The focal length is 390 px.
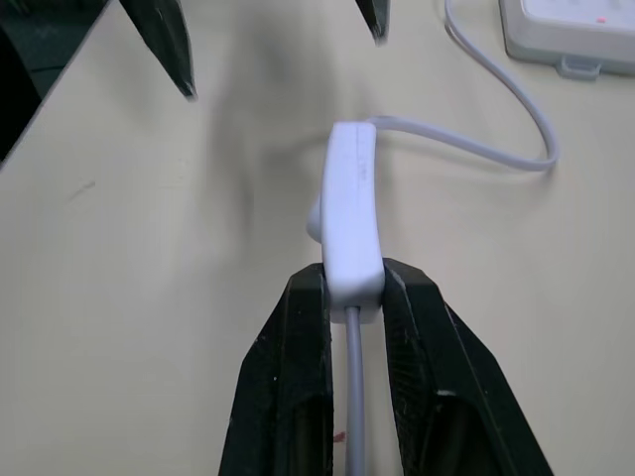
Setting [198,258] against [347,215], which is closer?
[347,215]

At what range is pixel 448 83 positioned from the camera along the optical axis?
0.773 ft

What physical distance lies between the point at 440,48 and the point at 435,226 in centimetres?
14.5

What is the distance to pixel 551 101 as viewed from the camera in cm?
23.3

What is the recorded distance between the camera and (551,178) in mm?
199

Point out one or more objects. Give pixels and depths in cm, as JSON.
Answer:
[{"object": "switch", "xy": [350, 203], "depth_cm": 9.9}]

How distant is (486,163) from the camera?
20.1cm

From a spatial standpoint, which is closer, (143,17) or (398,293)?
(398,293)

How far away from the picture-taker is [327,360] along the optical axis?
0.065m

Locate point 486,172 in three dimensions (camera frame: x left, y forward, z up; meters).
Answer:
(-0.089, 0.198, 0.033)

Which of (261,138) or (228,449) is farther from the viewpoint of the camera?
(261,138)

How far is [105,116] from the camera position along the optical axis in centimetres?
20.7

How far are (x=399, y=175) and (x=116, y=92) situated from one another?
16.2 cm

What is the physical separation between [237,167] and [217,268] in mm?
56

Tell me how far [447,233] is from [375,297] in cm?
10.4

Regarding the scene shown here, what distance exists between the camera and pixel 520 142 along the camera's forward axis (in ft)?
0.693

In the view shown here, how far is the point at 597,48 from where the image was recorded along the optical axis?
0.236 metres

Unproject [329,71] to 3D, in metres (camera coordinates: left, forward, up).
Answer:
(-0.011, 0.238, 0.101)
